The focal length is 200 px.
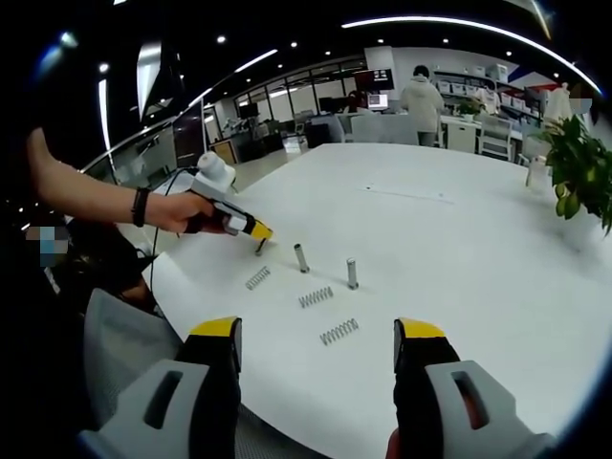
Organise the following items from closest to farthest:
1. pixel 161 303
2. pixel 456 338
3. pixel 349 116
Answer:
pixel 456 338 → pixel 161 303 → pixel 349 116

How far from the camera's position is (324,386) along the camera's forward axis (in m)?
0.190

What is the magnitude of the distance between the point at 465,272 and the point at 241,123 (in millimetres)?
5503

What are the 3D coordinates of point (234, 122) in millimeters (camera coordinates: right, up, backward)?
(-2118, 2964, -4504)

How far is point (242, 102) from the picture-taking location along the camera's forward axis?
16.922ft

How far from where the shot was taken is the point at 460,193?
18.40 inches

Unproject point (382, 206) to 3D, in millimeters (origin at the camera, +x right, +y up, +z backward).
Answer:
(169, 70, -483)

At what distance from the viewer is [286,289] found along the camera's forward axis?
33.0cm

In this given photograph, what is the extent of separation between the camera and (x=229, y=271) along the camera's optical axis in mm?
391

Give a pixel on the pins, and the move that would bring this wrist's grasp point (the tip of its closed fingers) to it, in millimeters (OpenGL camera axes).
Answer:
(302, 259), offset (-24, 19, -212)

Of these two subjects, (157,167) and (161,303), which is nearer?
(161,303)

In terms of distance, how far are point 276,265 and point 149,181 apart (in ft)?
20.008

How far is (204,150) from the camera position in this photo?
51.3 cm

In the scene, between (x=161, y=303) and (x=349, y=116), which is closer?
(x=161, y=303)

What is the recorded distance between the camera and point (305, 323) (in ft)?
0.886

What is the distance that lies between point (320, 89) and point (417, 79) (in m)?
4.104

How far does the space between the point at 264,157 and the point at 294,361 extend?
16.204ft

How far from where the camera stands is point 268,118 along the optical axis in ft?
17.181
